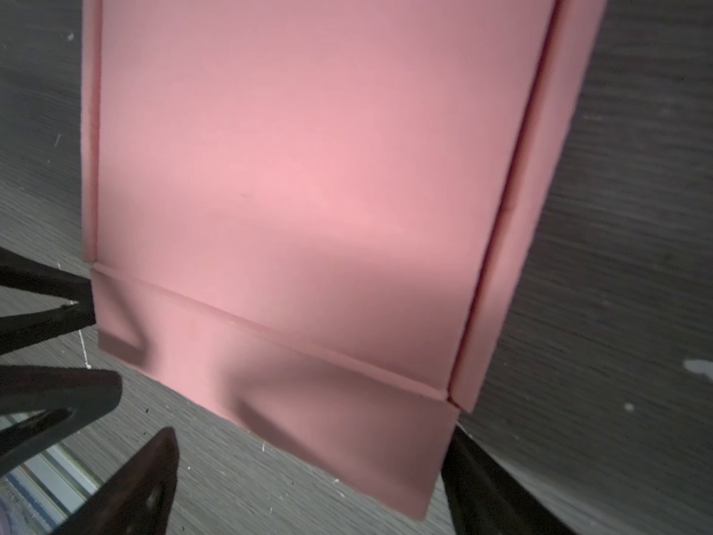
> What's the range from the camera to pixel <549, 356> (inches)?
Approximately 4.5 inches.
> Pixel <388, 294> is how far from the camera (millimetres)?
Approximately 81 millimetres.
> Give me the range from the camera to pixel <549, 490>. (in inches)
Approximately 4.6 inches.
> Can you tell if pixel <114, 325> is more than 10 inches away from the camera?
No.
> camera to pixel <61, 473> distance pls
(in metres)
Approximately 0.193 metres.
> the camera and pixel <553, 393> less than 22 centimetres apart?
Yes.
